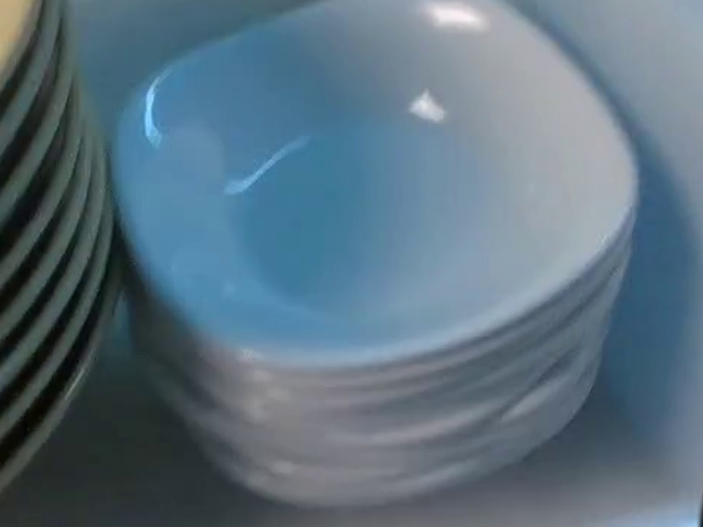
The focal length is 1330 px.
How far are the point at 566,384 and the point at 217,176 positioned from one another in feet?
0.36

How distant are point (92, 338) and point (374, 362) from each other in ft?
0.28

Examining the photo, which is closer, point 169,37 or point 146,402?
point 146,402

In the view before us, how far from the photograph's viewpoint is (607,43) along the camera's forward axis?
35.8 cm

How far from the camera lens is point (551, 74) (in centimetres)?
36.2

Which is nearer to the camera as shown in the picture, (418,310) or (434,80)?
(418,310)

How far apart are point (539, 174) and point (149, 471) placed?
14.9 centimetres

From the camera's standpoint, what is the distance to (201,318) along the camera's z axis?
1.078 ft

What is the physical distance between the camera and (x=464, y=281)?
342 mm

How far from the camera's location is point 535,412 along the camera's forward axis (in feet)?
1.14

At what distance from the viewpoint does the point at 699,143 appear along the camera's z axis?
329mm

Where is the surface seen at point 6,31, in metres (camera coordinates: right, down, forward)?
(-0.073, -0.049, 0.279)

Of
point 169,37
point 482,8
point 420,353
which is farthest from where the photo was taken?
point 169,37

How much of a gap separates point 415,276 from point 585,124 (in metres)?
0.06

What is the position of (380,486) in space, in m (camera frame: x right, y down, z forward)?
(0.008, 0.059, 0.354)

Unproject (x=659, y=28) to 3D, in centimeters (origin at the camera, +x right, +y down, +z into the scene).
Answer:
(7.6, -5.8, 33.3)

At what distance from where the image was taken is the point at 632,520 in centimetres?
24.2

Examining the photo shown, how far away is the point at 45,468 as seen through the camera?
406 millimetres

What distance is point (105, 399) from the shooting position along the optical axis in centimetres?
42.1

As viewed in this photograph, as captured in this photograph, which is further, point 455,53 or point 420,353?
point 455,53

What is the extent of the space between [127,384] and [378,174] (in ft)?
0.36

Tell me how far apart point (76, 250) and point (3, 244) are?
0.04 metres

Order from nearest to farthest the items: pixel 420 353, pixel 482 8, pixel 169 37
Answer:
pixel 420 353 → pixel 482 8 → pixel 169 37
